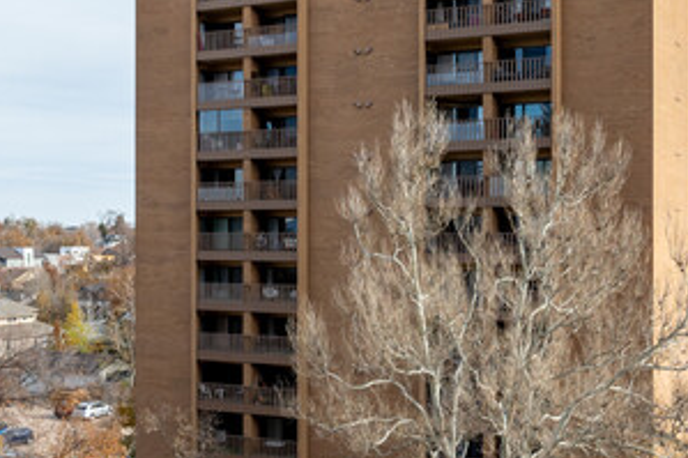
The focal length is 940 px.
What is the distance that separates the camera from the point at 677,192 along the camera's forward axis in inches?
1258

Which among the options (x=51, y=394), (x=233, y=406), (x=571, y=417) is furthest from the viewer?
(x=233, y=406)

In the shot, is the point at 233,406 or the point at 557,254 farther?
the point at 233,406

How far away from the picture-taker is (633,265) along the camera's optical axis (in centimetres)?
2784

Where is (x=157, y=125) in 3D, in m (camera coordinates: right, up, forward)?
(-7.18, 4.00, 37.60)

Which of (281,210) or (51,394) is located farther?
(281,210)

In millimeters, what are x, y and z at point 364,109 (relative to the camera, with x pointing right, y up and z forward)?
(768, 4220, 33601)

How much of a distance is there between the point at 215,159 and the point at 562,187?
17428 millimetres

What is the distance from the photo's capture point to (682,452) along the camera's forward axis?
71.0 feet

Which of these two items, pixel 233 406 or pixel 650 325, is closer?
pixel 650 325

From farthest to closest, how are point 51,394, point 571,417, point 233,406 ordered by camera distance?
point 233,406
point 51,394
point 571,417

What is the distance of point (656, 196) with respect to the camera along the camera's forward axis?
2942 centimetres

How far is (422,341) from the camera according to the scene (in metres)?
21.2

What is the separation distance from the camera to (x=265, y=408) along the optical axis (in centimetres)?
3431

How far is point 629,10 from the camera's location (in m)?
29.5

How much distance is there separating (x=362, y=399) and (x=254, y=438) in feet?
17.7

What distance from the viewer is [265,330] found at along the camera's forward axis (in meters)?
36.3

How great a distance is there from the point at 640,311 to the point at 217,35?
773 inches

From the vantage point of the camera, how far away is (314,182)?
34546 mm

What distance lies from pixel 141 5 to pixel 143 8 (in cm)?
14

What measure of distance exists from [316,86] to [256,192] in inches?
178

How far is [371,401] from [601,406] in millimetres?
10299

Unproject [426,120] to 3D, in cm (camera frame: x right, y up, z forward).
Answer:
(236, 305, 2666)
